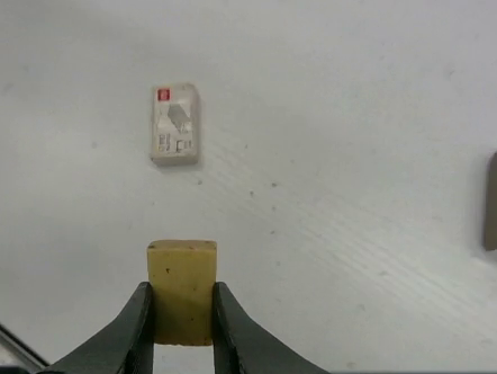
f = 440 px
### If you measured the small tan block with a tape, what would you get along its longest side?
A: 3.4 centimeters
B: 7.3 centimeters
C: 1.6 centimeters
A

### Find the distance between the red label seen at (164, 96) and the small tan block seen at (181, 276).
A: 29.9 centimeters
B: 20.2 centimeters
B

### Would you mind estimating how wide the small tan block is in centimeters?
1.9 centimeters

### Which is more close to camera, the red label or the small tan block?
A: the red label
B: the small tan block
B

